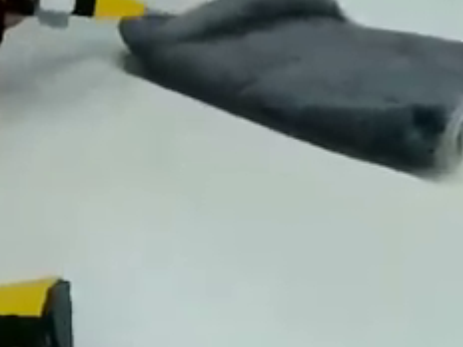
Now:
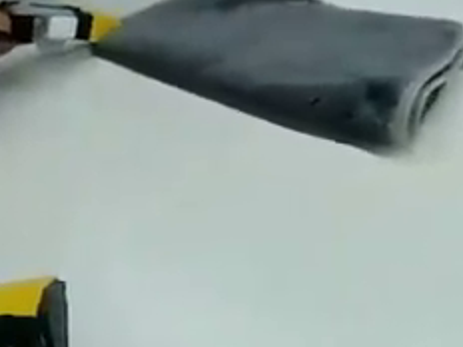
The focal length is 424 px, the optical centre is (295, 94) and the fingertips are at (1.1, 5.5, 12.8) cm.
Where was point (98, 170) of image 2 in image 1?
[113, 177]
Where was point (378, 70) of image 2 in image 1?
[418, 95]
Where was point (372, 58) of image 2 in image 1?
[408, 82]
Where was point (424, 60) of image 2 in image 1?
out of view
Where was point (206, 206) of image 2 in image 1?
[225, 219]
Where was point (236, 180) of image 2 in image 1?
[256, 195]
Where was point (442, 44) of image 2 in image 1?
out of view
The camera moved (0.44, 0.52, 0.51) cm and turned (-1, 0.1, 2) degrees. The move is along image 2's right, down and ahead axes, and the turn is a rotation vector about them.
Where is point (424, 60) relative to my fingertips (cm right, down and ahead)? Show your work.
Same point in image 1: out of view, so can't triangulate
Depth by eye ≈ 30.1 cm
Right of the camera ≈ 9.4 cm
Down from the camera ≈ -2.5 cm
Offset = (right, down, depth) − fingertips = (9.4, -2.5, 30.1) − (1.1, 5.5, 12.8) = (8.3, -8.0, 17.3) cm
Would closing now pinch that exact spot? no
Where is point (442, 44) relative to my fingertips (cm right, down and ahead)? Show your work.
Same point in image 1: out of view, so can't triangulate
Depth by eye ≈ 33.6 cm
Right of the camera ≈ 12.1 cm
Down from the camera ≈ -4.2 cm
Offset = (right, down, depth) − fingertips = (12.1, -4.2, 33.6) − (1.1, 5.5, 12.8) = (11.0, -9.7, 20.8) cm
Would closing now pinch that exact spot? no
